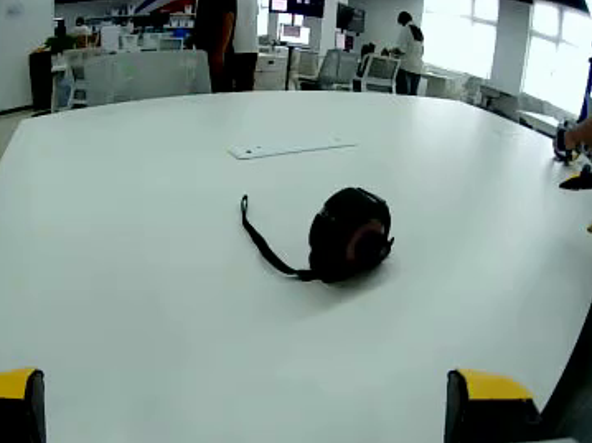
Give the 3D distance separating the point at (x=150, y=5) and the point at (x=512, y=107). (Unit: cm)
Around 641.9cm.
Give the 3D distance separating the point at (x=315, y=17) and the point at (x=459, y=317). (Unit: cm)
Around 383.3cm.
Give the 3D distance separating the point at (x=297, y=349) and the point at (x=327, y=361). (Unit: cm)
Around 2.6cm.
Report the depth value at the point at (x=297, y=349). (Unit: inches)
Around 10.5in.
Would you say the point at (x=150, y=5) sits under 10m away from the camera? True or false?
True.
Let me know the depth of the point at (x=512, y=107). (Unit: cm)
Around 440.8cm.
